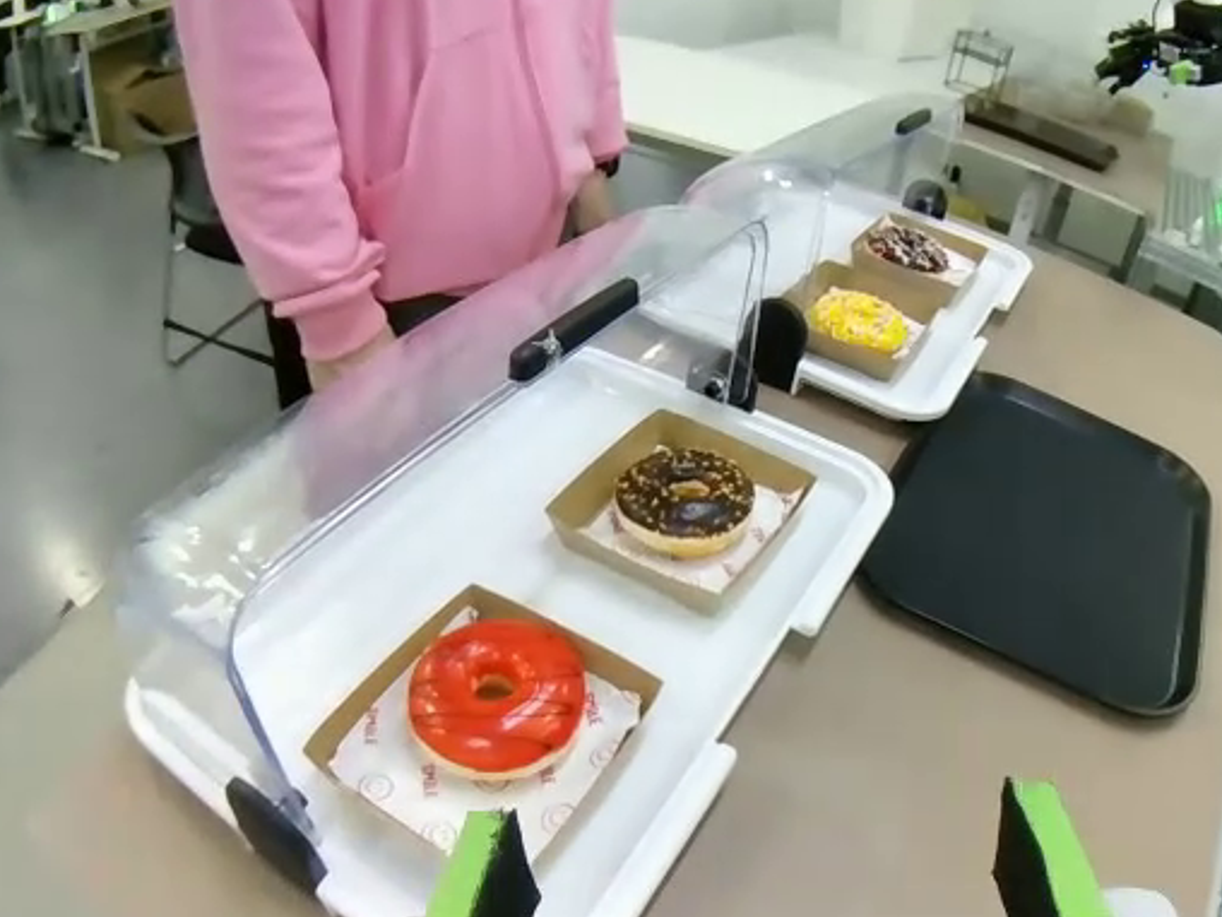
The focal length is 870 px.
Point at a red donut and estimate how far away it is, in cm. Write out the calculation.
Location: (499, 687)
Endpoints: (410, 699), (583, 699)
Apparent size = 583 - 410 = 173 px
Physical size ≈ 8.9 cm
Distance = focal length · physical size / apparent size = 870 · 8.9 / 173 = 44.8 cm
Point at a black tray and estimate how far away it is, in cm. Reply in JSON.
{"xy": [1042, 535], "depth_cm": 63.2}
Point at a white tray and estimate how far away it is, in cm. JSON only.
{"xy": [513, 458], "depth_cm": 60.8}
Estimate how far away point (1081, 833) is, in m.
0.457
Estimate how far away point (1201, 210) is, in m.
1.856
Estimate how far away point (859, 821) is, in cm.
44.9
